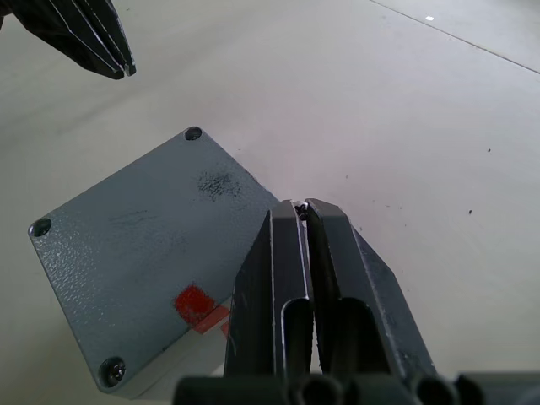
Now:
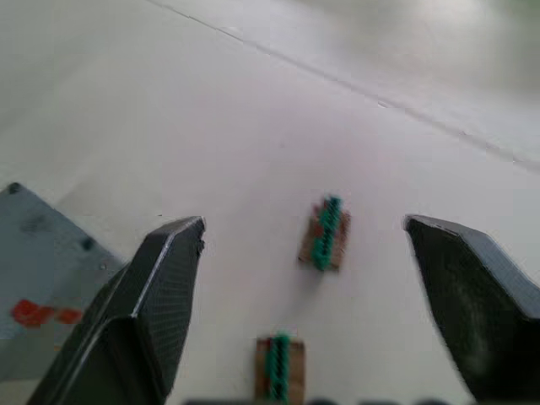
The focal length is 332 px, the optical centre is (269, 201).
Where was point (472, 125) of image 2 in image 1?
out of view
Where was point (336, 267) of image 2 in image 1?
out of view
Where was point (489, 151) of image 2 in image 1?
out of view
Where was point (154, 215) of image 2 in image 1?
[397, 254]
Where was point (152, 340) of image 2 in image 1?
on the gripper
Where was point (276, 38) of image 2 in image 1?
out of view
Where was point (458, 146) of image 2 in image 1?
out of view
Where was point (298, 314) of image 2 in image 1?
out of view
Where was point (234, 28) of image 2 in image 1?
[496, 56]
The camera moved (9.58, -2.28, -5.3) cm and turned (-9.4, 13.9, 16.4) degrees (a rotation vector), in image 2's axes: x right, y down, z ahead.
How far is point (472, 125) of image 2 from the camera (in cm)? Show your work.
Same point in image 1: out of view, so can't triangulate
Depth by eye ≈ 23.1 cm
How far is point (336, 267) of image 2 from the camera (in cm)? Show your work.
Same point in image 1: out of view, so can't triangulate
Depth by eye ≈ 18.8 cm
